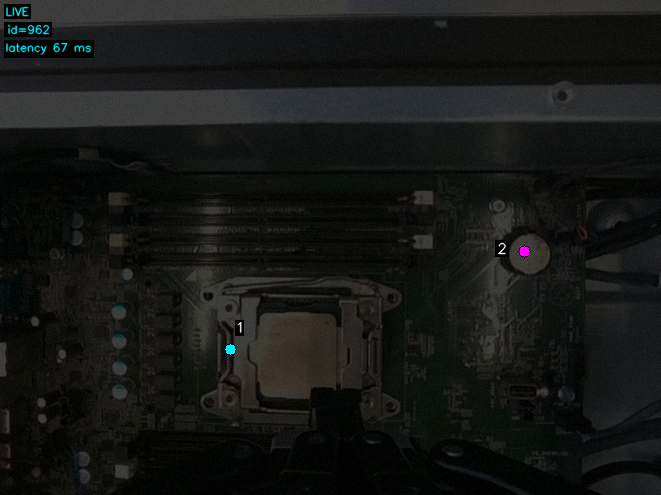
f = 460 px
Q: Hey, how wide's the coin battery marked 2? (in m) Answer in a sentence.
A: I'd estimate 0.024 metres.
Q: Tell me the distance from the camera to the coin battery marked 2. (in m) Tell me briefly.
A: Roughly 0.222 metres.
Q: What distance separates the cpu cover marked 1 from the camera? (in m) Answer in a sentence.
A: Its depth is about 0.232 metres.
